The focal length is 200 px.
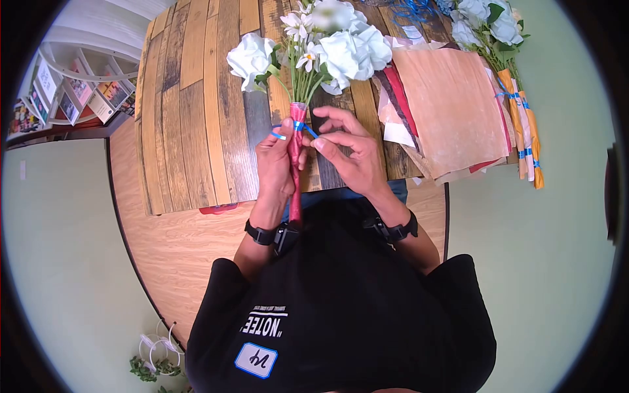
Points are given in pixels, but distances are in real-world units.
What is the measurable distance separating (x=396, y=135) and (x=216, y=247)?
54.56 inches

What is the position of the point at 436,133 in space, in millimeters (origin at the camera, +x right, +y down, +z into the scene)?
(243, -119, 331)

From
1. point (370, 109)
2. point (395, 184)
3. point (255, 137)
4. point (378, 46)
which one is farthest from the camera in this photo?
point (395, 184)

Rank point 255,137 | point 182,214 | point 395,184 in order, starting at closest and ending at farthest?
point 255,137 < point 395,184 < point 182,214

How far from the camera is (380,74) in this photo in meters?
0.325

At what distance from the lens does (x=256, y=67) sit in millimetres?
246

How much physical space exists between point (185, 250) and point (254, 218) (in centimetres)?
147.5

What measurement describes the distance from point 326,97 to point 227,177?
0.268 m

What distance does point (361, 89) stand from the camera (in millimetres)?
349

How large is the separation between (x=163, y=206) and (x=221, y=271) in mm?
333

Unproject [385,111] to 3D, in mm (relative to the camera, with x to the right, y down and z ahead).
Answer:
(138, -156, 342)

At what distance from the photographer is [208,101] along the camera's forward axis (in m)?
0.396

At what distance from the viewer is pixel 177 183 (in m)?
0.441

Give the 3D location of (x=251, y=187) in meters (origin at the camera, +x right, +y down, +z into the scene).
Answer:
(-0.128, -0.015, 0.411)

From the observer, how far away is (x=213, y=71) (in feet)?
1.253

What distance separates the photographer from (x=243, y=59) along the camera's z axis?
0.237 metres

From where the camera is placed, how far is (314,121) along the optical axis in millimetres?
372

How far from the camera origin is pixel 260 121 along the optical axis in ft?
1.271

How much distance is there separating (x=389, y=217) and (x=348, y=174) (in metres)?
0.115

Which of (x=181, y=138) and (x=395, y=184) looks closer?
(x=181, y=138)

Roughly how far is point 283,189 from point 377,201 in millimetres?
151

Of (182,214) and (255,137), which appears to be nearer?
(255,137)
